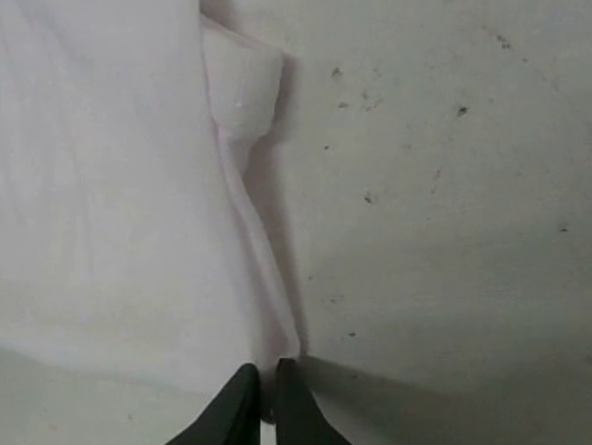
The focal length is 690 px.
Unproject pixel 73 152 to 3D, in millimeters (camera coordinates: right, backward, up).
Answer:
(-64, -198, 20)

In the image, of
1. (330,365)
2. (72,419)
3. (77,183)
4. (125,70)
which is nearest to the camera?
(330,365)

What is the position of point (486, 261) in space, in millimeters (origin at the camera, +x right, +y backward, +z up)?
(30, -108, -6)

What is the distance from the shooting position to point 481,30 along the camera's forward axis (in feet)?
0.337

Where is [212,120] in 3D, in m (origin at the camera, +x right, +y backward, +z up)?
(-0.017, -0.146, 0.021)

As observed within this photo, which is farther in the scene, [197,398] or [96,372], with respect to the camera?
[96,372]

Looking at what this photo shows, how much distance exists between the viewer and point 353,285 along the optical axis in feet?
0.430

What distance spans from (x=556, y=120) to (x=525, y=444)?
0.052 meters

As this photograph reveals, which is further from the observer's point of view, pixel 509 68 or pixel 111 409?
pixel 111 409

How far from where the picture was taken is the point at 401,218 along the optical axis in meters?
0.120

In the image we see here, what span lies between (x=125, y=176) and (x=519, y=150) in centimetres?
10.9

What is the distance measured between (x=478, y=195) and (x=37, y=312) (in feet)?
0.598

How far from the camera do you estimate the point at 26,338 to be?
9.94 inches

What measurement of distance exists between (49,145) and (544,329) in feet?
0.522

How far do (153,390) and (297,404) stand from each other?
9.4cm

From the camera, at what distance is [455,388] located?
0.117 m

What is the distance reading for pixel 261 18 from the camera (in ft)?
0.444

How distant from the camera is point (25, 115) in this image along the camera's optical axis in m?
0.217

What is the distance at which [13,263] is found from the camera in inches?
9.74

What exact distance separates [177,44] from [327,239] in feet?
0.179

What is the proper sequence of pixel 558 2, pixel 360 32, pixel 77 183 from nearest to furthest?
pixel 558 2
pixel 360 32
pixel 77 183

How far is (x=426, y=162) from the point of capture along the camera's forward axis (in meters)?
0.114

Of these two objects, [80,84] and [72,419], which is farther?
[72,419]
